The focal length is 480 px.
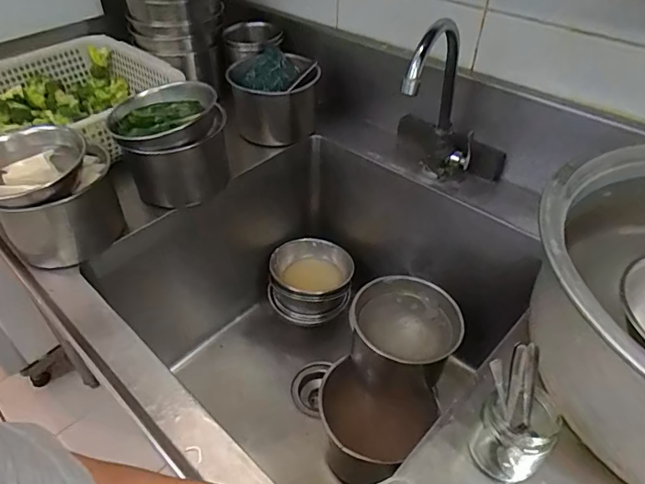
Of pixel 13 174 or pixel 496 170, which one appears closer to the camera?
pixel 13 174

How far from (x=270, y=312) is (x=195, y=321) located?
0.580 ft

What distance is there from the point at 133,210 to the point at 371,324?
44.9 cm

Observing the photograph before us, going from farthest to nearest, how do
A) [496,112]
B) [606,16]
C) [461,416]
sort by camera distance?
[496,112] > [606,16] > [461,416]

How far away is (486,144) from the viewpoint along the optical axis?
2.593 feet

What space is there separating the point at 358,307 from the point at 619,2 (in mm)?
563

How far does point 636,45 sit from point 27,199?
821mm

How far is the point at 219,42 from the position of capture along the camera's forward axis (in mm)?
923

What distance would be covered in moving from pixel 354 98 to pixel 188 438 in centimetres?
73.5

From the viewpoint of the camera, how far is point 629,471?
0.45 metres

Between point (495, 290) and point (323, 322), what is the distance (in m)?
0.34

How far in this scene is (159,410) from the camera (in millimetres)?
522

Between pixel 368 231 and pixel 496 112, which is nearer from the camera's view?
pixel 496 112

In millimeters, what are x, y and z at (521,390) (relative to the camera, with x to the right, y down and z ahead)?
(186, 140, 458)

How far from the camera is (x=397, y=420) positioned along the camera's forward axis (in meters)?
0.79

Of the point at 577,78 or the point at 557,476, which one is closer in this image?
the point at 557,476

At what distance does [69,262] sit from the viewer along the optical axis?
65.7cm

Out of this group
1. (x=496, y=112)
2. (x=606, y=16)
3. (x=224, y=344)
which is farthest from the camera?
(x=224, y=344)

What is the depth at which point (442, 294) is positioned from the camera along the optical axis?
0.81 m

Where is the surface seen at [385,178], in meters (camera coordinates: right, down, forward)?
(0.132, -0.134, 1.011)

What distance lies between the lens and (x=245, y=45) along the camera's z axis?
3.009ft

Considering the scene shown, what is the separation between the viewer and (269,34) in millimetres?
986

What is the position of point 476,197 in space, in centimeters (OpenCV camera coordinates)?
(26.3, -7.6, 83.0)
